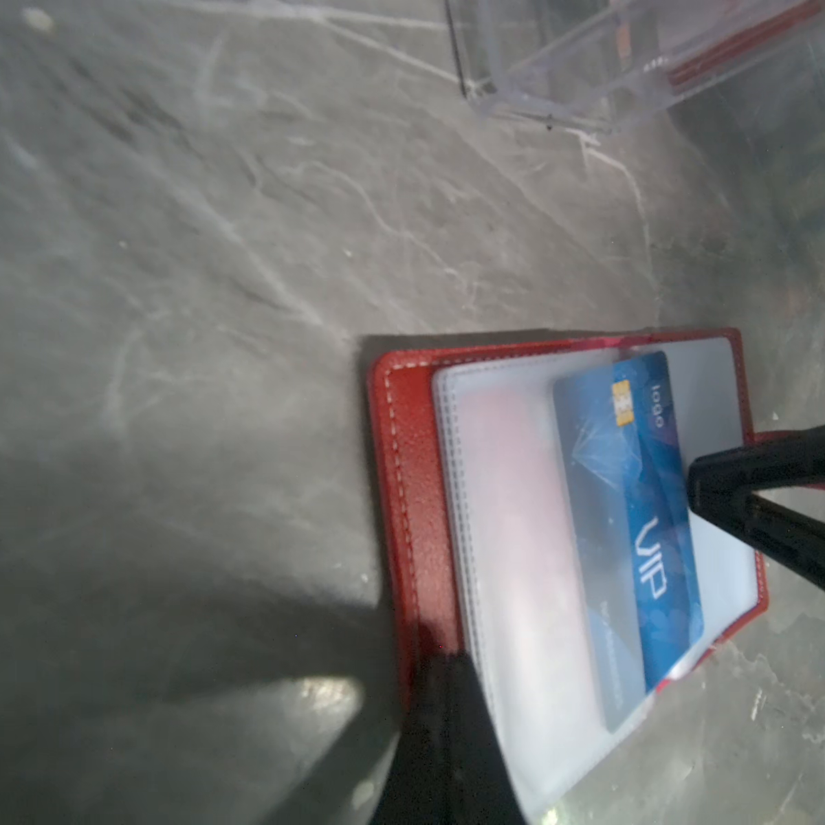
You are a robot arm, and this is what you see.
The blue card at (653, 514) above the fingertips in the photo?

yes

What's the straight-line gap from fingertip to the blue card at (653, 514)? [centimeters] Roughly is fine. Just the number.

7

